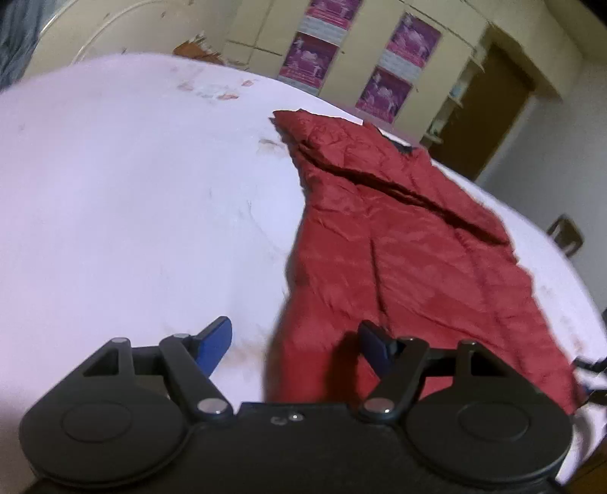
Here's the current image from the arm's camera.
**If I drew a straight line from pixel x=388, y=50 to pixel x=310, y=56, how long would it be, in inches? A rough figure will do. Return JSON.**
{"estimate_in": 26}

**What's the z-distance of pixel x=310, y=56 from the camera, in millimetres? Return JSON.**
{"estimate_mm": 1906}

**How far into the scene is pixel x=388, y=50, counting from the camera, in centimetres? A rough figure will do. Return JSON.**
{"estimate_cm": 180}

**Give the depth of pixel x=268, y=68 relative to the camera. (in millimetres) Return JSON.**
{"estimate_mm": 1992}

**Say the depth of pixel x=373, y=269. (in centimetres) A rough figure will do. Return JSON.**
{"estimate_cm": 21}

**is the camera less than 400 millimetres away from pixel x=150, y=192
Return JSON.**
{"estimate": true}

